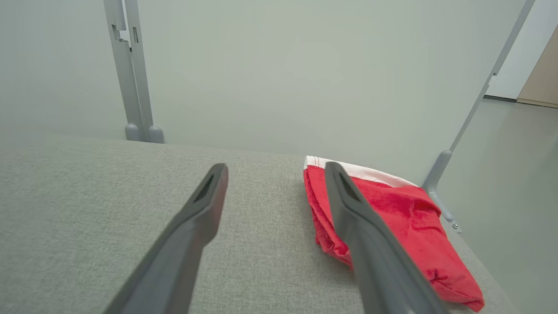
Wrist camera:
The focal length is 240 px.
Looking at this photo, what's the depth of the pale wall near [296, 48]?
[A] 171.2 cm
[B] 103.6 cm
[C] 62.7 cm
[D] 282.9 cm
C
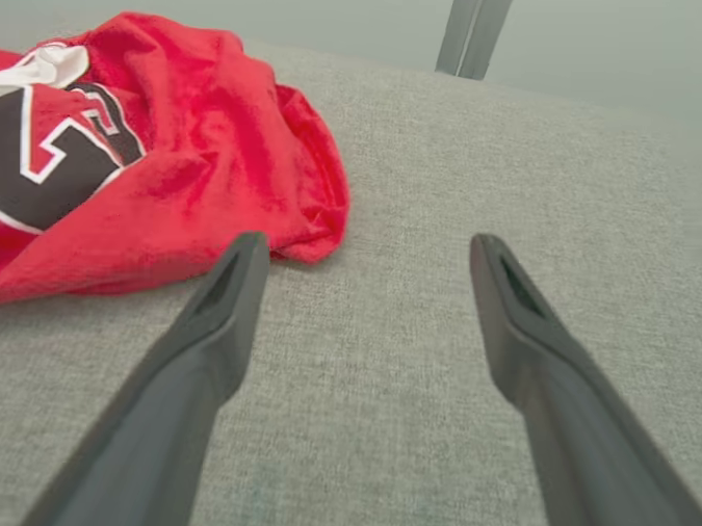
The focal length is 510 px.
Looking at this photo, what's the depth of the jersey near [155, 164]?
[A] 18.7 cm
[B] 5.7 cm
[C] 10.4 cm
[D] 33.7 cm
A
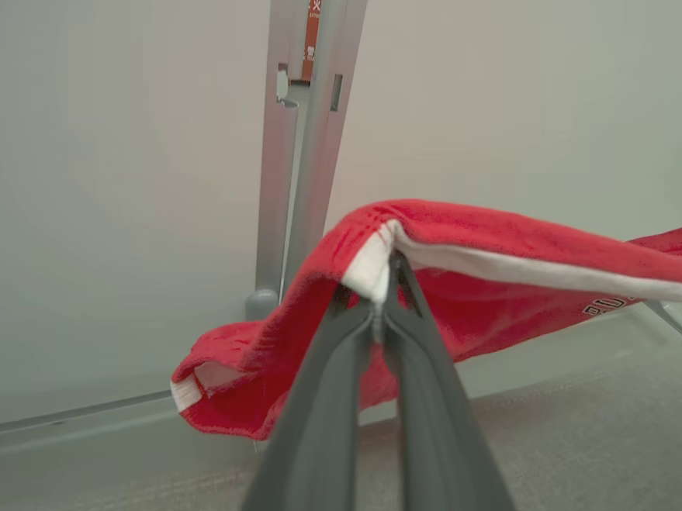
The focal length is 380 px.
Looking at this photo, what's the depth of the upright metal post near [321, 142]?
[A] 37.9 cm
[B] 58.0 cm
A
